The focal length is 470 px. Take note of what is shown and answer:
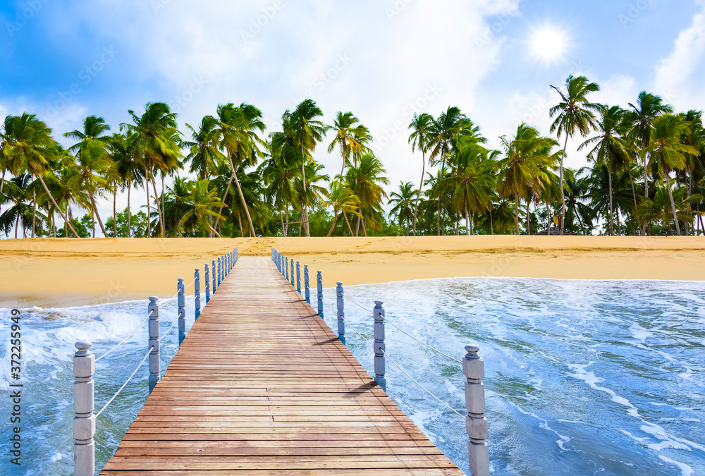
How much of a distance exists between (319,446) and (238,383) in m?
1.63

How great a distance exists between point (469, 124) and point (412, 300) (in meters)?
37.4

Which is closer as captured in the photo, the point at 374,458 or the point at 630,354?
the point at 374,458

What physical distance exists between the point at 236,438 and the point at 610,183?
45.4 m

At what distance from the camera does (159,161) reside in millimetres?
37188

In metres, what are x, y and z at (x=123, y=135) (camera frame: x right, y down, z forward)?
(-21.21, -9.48, 43.16)

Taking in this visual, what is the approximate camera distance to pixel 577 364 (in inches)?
305

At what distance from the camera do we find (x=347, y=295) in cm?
1390

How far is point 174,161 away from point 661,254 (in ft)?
112

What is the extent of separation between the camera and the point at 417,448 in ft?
10.7

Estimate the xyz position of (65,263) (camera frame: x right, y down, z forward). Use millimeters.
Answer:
(-12921, 1144, 20984)

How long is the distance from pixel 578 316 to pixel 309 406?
361 inches

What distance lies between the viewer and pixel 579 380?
22.9ft

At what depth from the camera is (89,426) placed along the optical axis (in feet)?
9.22

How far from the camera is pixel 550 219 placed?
190 ft

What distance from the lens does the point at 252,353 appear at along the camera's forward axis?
5781 mm

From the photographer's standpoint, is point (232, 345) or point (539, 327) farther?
point (539, 327)

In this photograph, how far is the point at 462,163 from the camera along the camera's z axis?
128 ft

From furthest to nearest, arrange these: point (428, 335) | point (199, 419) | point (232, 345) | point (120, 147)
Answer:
point (120, 147), point (428, 335), point (232, 345), point (199, 419)

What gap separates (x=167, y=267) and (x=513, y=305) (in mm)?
14031

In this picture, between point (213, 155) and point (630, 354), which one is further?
point (213, 155)

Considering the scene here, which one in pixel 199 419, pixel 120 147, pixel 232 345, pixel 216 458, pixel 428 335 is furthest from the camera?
pixel 120 147

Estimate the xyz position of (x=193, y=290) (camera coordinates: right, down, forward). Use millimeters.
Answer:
(-5142, 1710, 15055)
